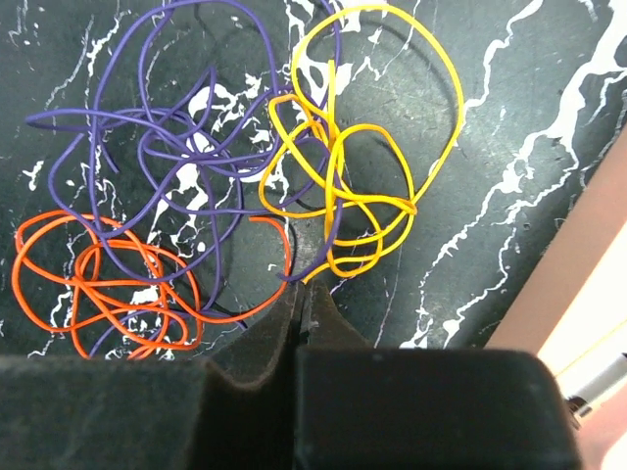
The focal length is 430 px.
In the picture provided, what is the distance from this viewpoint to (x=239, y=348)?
0.085 meters

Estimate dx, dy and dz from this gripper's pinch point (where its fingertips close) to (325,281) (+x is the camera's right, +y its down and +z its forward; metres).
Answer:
(0.009, 0.003, 0.049)

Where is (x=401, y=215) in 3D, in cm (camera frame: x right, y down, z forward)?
(3.8, -0.8, 18.5)

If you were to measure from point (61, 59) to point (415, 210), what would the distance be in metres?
0.177

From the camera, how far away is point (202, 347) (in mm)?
215

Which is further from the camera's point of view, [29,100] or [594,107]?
[29,100]

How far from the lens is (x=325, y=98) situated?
183 mm

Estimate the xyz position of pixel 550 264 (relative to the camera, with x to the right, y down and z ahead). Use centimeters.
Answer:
(9.7, 1.2, 17.0)

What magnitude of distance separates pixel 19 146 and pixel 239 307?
0.439ft

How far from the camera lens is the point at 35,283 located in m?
0.224

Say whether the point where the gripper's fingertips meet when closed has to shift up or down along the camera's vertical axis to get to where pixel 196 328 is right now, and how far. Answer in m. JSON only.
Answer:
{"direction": "down", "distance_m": 0.028}

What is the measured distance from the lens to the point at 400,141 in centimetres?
18.2

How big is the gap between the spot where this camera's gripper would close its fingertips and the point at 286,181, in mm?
62

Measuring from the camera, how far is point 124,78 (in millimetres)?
196

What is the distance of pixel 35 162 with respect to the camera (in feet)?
0.692

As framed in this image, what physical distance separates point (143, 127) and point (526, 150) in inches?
6.69

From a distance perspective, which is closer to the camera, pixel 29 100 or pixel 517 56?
pixel 517 56

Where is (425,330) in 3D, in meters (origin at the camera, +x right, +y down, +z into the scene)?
(0.052, 0.044, 0.195)

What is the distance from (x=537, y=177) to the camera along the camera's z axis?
0.575 ft

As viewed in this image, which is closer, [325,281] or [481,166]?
[481,166]

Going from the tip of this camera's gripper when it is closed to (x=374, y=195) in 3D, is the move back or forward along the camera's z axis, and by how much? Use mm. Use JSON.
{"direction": "forward", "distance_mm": 38}

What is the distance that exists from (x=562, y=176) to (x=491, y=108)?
0.136 ft

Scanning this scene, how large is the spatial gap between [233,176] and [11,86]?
4.60 inches

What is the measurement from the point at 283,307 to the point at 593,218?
0.408 feet

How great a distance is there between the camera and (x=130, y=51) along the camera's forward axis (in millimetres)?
193
